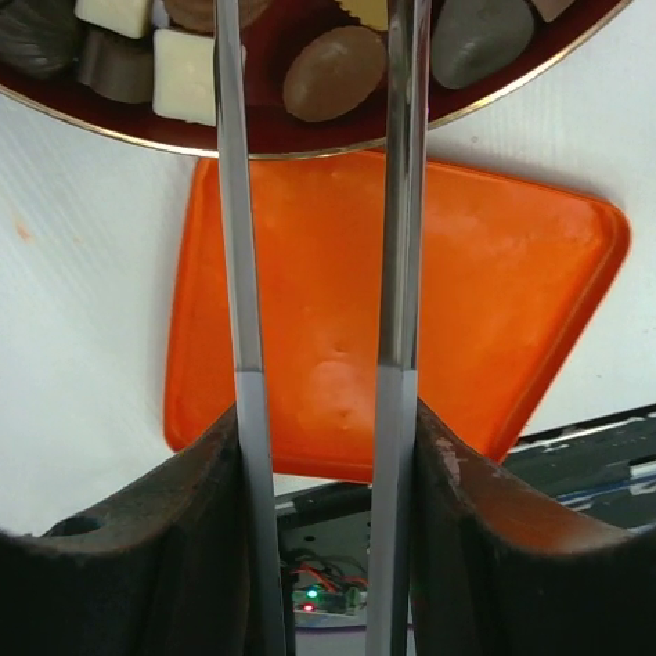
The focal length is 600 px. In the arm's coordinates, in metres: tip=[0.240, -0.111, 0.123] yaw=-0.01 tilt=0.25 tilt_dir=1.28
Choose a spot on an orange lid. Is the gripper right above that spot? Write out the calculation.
Orange lid: pixel (525, 241)
Spot straight below the gripper: (310, 205)
Error right in the image ≈ 0.092 m
Error up in the image ≈ -0.022 m
Image right, in the arm's axes = (cos(yaw), sin(yaw)) = (cos(-0.01), sin(-0.01)) = (1.000, -0.010)
Image up, in the arm's axes = (-sin(yaw), cos(yaw)) = (0.010, 1.000)
Move = error right × image right + error up × image up = 0.092 × (1.000, -0.010) + (-0.022) × (0.010, 1.000) = (0.092, -0.023) m
New position = tip + move = (0.240, -0.111) + (0.092, -0.023) = (0.332, -0.134) m
Distance to move = √(0.092² + (-0.023)²) = 0.095 m
Lined up (within 0.02 m)? 0.095 ≥ 0.02, so no
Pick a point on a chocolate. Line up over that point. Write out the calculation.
Chocolate: pixel (338, 67)
Spot straight below the gripper: (310, 205)
Error right in the image ≈ 0.009 m
Error up in the image ≈ 0.056 m
Image right, in the arm's axes = (cos(yaw), sin(yaw)) = (cos(-0.01), sin(-0.01)) = (1.000, -0.010)
Image up, in the arm's axes = (-sin(yaw), cos(yaw)) = (0.010, 1.000)
Move = error right × image right + error up × image up = 0.009 × (1.000, -0.010) + 0.056 × (0.010, 1.000) = (0.010, 0.056) m
New position = tip + move = (0.240, -0.111) + (0.010, 0.056) = (0.250, -0.055) m
Distance to move = √(0.010² + 0.056²) = 0.057 m
Lined up before moving (within 0.02 m)? 0.057 ≥ 0.02, so no
